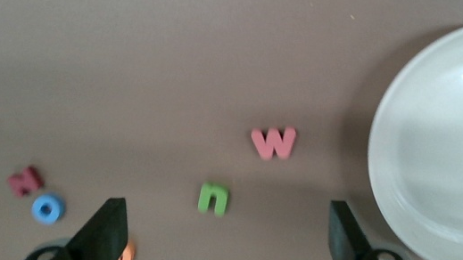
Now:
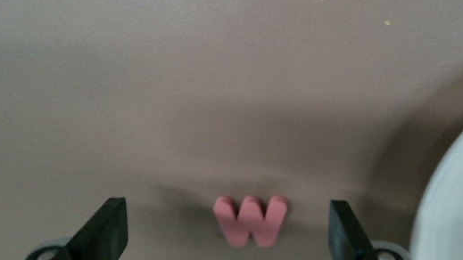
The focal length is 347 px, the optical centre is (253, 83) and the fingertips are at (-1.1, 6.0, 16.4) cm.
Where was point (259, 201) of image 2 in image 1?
[278, 130]
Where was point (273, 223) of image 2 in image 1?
[288, 142]
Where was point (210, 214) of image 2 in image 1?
[248, 138]
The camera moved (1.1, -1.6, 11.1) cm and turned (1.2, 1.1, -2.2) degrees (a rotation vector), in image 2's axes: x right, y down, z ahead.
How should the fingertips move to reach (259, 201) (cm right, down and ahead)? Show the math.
In image 1: (278, 130)
Lens distortion: small
Corrected for the turn = (278, 130) rotated by (-1.2, -1.1, 2.2) degrees = (269, 138)
Disparity in y = 138 - 201 = -63 px
Pixels from centre = 138 - 83 = 55 px
Depth = (focal length * move down - pixels from centre * move ahead) / disparity = (347 * (-1.6) - 55 * 11.1) / (-63) = (-555.2 - 610.5) / (-63) = -1165.7 / (-63) = 18.5 cm
Right of the camera = (x - centre x) * depth / focal length = (259 - 253) * 18.5 / 347 = 0.3 cm
Down from the camera = (y - centre y) * depth / focal length = (201 - 83) * 18.5 / 347 = 6.3 cm
Offset = (right, down, depth) - fingertips = (0.3, 6.3, 18.5) - (-1.1, 6.0, 16.4) = (1.4, 0.3, 2.1) cm
Would the fingertips close on that exact spot? no
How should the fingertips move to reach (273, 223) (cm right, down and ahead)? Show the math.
In image 1: (288, 142)
Lens distortion: small
Corrected for the turn = (288, 142) rotated by (-1.2, -1.1, 2.2) degrees = (279, 151)
Disparity in y = 151 - 223 = -72 px
Pixels from centre = 151 - 83 = 68 px
Depth = (focal length * move down - pixels from centre * move ahead) / disparity = (347 * (-1.6) - 68 * 11.1) / (-72) = (-555.2 - 754.8) / (-72) = -1310 / (-72) = 18.2 cm
Right of the camera = (x - centre x) * depth / focal length = (273 - 253) * 18.2 / 347 = 1.0 cm
Down from the camera = (y - centre y) * depth / focal length = (223 - 83) * 18.2 / 347 = 7.3 cm
Offset = (right, down, depth) - fingertips = (1.0, 7.3, 18.2) - (-1.1, 6.0, 16.4) = (2.1, 1.3, 1.8) cm
Would the fingertips close on that exact spot? no
